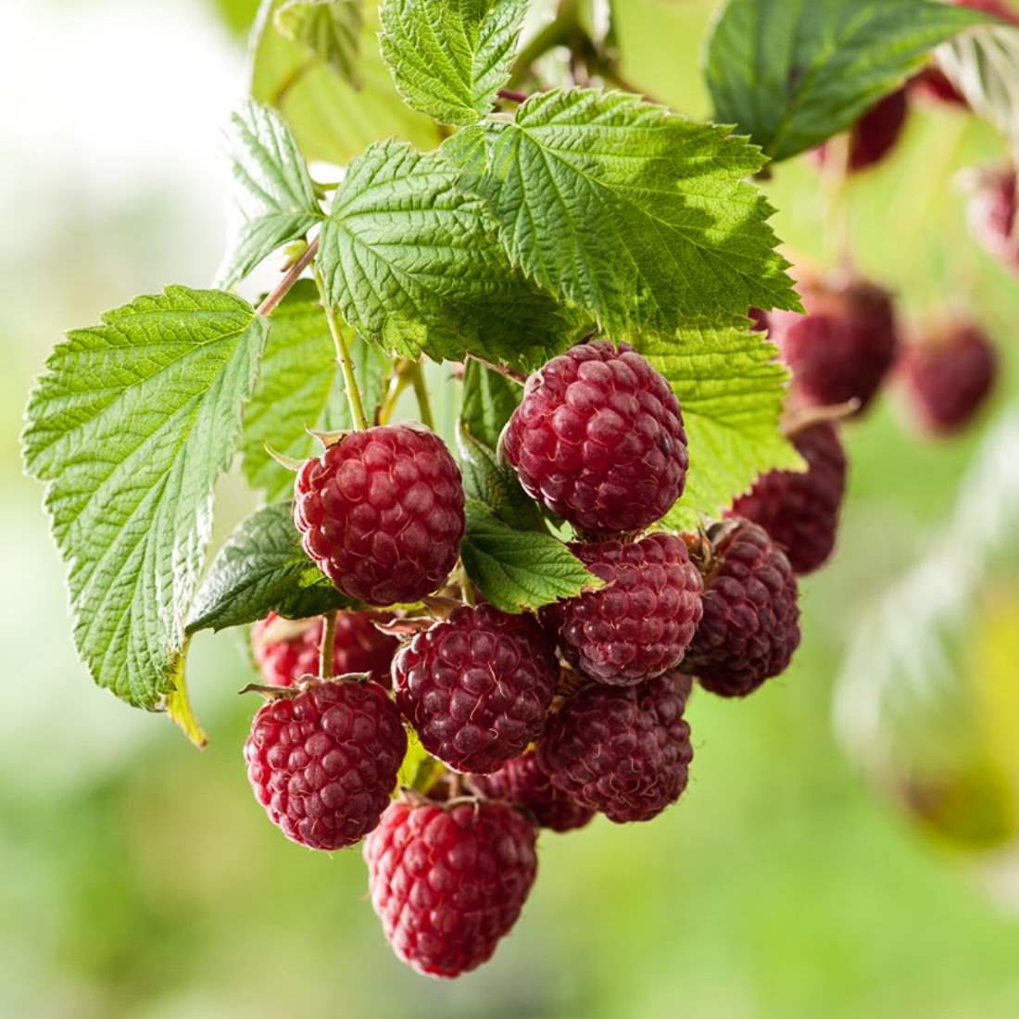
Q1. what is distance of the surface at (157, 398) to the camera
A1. 231 mm

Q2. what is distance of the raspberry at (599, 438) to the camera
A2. 216 mm

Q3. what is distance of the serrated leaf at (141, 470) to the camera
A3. 230 mm

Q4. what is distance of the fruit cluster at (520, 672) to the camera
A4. 222 mm

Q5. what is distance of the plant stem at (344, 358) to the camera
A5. 227 mm

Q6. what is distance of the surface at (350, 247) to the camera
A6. 229 mm

